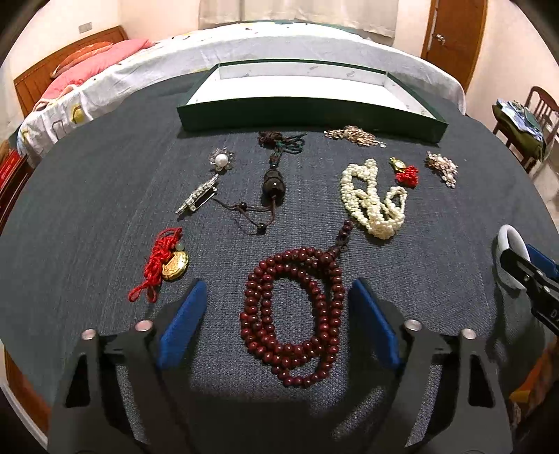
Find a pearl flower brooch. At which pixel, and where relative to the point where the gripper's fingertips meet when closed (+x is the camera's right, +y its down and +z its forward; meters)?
[221,160], offset (-0.047, -0.088, 0.034)

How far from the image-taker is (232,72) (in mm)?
315

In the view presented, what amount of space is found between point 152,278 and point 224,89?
0.305 meters

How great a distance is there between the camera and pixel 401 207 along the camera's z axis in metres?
0.149

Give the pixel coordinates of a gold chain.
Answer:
(352,134)

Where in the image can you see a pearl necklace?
(374, 199)

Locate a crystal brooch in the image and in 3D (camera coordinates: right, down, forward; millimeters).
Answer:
[442,167], at (171, -61, 173)

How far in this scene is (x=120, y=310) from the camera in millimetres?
104

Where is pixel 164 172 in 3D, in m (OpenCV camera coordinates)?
(-0.107, -0.050, 0.176)

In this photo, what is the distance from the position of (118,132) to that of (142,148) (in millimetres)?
104

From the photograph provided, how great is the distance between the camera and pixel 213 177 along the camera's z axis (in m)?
0.157

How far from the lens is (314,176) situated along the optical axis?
0.170 m

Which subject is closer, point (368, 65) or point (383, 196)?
point (383, 196)

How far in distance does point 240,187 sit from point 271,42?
1.649 ft

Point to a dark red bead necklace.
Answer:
(293,314)

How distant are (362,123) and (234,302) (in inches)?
8.49

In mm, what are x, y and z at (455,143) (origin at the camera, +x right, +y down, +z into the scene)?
(272, -127, 232)

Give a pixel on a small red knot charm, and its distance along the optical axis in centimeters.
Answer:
(406, 173), 16.4 centimeters

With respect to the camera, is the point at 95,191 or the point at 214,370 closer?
the point at 214,370

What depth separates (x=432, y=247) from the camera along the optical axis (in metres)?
0.133

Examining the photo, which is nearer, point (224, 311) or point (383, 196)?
point (224, 311)

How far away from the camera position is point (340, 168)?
6.99 inches

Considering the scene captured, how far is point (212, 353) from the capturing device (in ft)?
0.316
